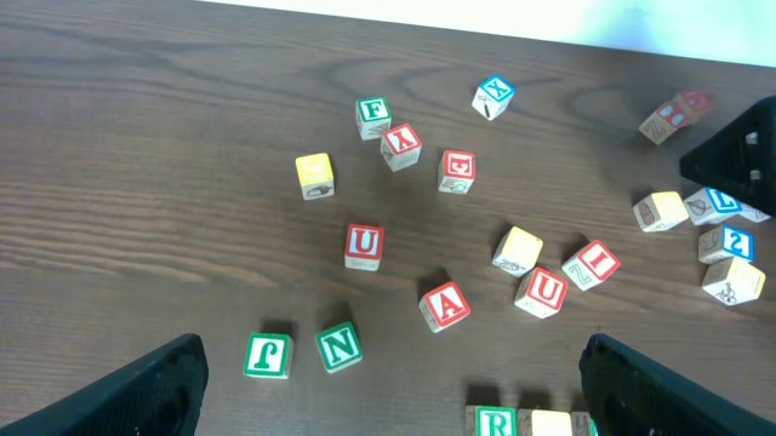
Query: If the arm must stay on the far side of the baseball-face cube at (x=494, y=95) from the block at (x=270, y=346), which side of the baseball-face cube at (x=494, y=95) should it be on, left or right?
1) right
2) left
Result: 1
Query: Counting objects from the left edge of the photo, would the baseball-face cube at (x=494, y=95) be counted before the block at (x=270, y=346)?
1) yes
2) no
Result: 2
